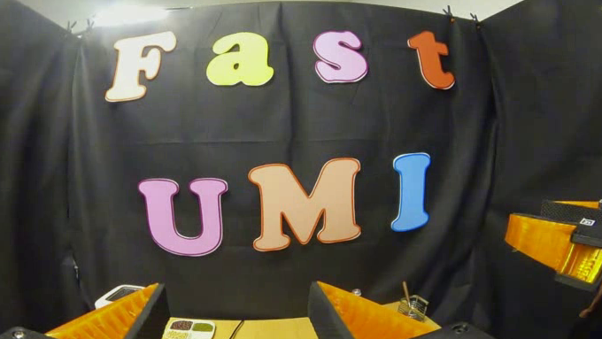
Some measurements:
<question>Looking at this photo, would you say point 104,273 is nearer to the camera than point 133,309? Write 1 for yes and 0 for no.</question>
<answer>0</answer>
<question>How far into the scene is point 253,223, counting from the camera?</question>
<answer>approximately 85.9 cm</answer>
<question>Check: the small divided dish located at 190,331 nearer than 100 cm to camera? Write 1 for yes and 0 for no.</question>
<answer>1</answer>
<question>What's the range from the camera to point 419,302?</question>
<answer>approximately 86.8 cm</answer>
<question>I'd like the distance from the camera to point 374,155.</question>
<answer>approximately 89.8 cm</answer>
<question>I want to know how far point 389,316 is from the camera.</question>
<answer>approximately 10.9 cm</answer>
